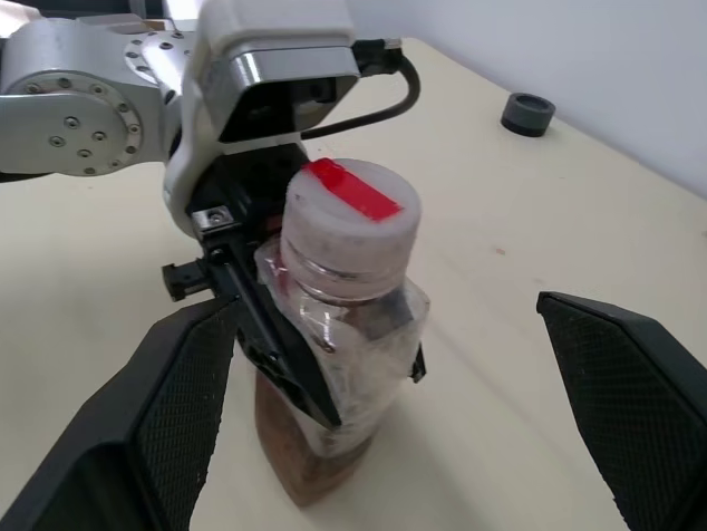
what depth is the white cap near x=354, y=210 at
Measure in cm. 11.4 cm.
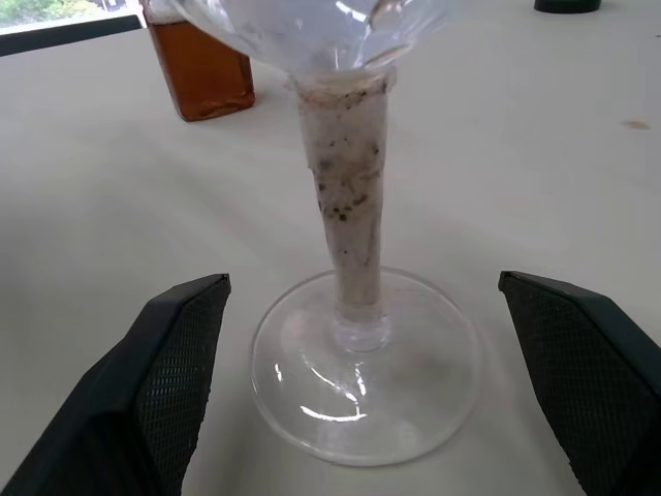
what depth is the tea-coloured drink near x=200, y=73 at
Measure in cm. 25.6 cm.
